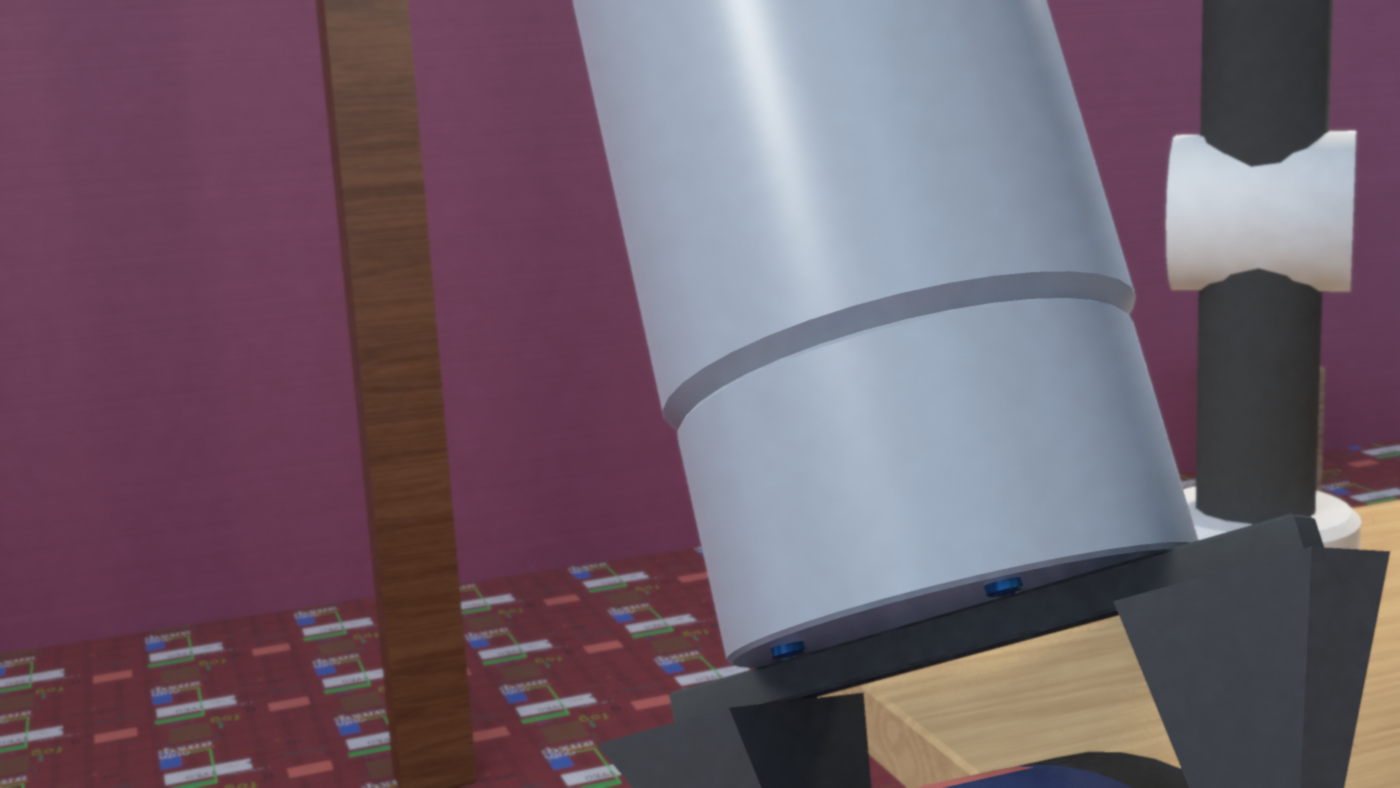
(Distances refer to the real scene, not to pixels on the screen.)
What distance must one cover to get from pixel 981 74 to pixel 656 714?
236.7 cm

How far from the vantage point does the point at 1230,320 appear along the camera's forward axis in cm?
68.8

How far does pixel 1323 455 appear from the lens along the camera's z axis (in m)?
3.742

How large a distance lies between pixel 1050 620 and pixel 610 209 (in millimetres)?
2941

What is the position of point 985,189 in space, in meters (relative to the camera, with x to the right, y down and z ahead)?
(0.038, -0.027, 0.221)

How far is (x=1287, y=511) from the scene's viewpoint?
2.294 ft

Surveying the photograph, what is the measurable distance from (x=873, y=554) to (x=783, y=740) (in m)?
0.049

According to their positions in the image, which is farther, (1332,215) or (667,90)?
(1332,215)

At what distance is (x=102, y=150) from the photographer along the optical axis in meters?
2.832

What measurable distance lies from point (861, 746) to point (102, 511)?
2.900 metres

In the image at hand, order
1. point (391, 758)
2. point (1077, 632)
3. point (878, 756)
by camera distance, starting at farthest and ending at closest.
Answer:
point (391, 758)
point (1077, 632)
point (878, 756)

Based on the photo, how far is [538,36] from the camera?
3030mm

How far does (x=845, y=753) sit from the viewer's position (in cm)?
26.0

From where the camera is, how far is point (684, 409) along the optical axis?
240mm

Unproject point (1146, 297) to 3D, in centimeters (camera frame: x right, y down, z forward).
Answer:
(95.8, -20.7, 354.8)

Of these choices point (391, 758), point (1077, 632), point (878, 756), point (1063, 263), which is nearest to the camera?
point (1063, 263)

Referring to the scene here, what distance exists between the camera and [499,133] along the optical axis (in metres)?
3.041

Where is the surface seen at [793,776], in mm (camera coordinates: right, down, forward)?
(14, 57, 246)

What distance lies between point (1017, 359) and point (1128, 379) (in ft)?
0.066

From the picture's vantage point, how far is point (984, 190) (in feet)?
0.723

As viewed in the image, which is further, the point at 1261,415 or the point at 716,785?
the point at 1261,415

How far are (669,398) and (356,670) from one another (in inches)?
103.78
